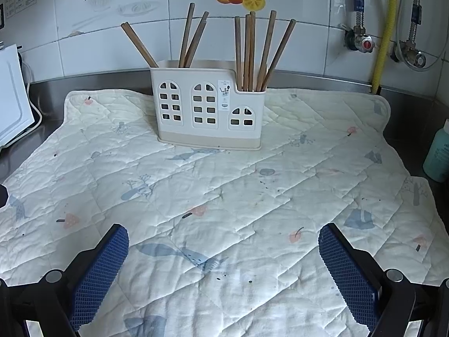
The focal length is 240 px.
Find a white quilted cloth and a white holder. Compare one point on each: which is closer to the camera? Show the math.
White quilted cloth: pixel (223, 303), depth ≈ 19.7 cm
White holder: pixel (201, 108), depth ≈ 39.1 cm
Comparison: 19.7 < 39.1
Closer: white quilted cloth
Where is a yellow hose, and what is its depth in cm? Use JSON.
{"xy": [389, 18], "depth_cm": 33.7}
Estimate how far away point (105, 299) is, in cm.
19.1
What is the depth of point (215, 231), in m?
0.272
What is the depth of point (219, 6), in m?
0.414
